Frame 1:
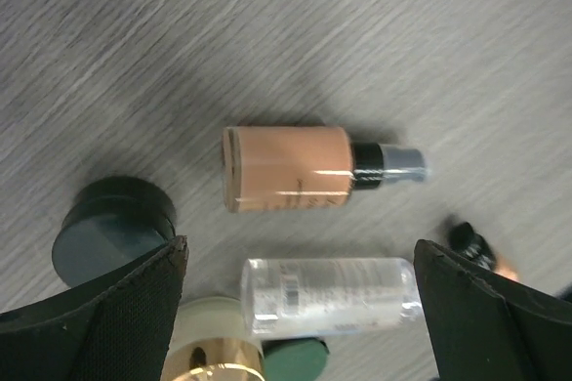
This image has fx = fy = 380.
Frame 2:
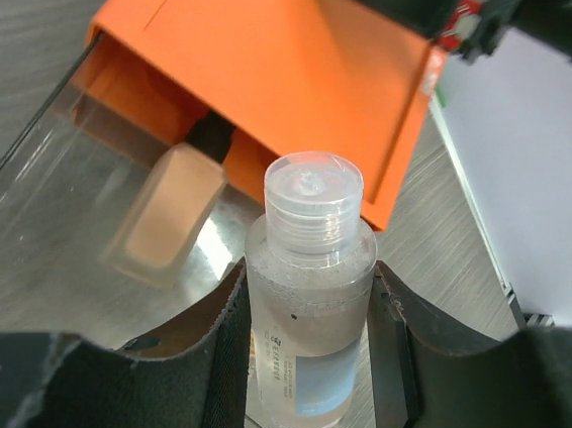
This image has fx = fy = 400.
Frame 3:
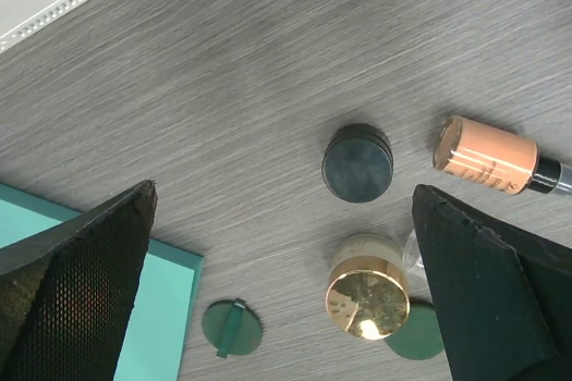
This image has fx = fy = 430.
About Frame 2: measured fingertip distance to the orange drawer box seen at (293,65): 10.5 centimeters.
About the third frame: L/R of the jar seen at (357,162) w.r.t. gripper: Right.
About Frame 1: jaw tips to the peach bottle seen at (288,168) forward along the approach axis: 2.6 centimeters.
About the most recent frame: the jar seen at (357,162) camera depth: 26.9 centimeters.
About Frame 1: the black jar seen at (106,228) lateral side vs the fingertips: Left.
